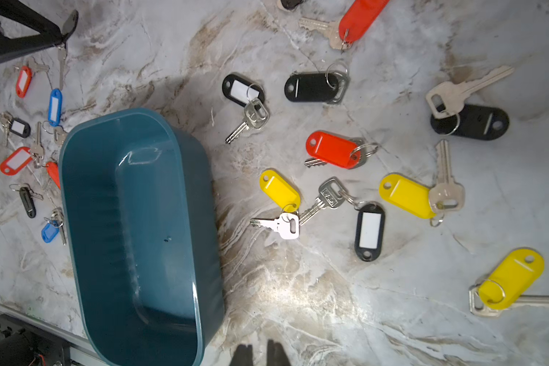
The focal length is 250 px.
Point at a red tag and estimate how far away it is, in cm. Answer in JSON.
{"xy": [329, 147], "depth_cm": 21.9}
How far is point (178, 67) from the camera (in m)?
0.270
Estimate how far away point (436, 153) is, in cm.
19.4
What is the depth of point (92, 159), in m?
0.281
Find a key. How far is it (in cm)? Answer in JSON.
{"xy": [445, 196], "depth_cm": 19.3}
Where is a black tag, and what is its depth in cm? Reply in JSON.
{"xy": [484, 123], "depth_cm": 17.9}
